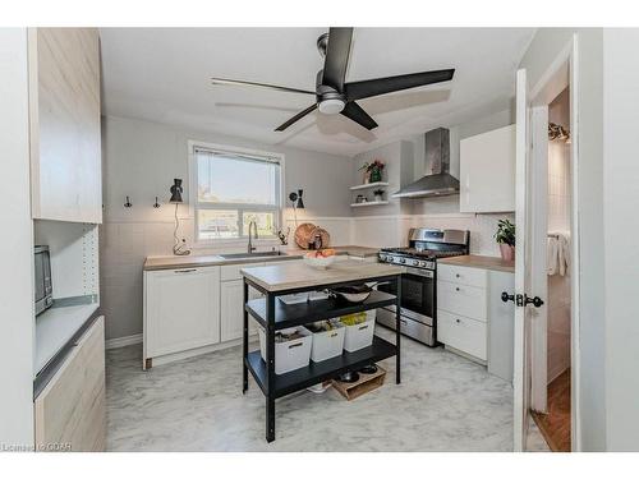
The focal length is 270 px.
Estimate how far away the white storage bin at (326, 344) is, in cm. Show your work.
Edge pixels: (324, 321), (324, 360)
Physical size ≈ 28.9 cm
Size in pixels = 360 − 321 = 39 px
Distance from the camera = focal length × physical size / size in pixels = 270 × 28.9 / 39 = 200.1 cm
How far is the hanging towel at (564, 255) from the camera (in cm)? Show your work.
Edge pixels: (563, 234), (565, 275)
Physical size ≈ 32.7 cm
Size in pixels = √((565 − 563)² + (275 − 234)²) = 41 px
Distance from the camera = focal length × physical size / size in pixels = 270 × 32.7 / 41 = 215.3 cm
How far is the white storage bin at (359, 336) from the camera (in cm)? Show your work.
Edge pixels: (373, 319), (344, 350)
Physical size ≈ 32.9 cm
Size in pixels = √((373 − 344)² + (350 − 319)²) = 42 px
Distance from the camera = focal length × physical size / size in pixels = 270 × 32.9 / 42 = 211.5 cm
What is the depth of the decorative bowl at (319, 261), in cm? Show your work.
Edge pixels: (303, 257), (333, 262)
Physical size ≈ 23.0 cm
Size in pixels = √((333 − 303)² + (262 − 257)²) = 30 px
Distance from the camera = focal length × physical size / size in pixels = 270 × 23.0 / 30 = 207.0 cm
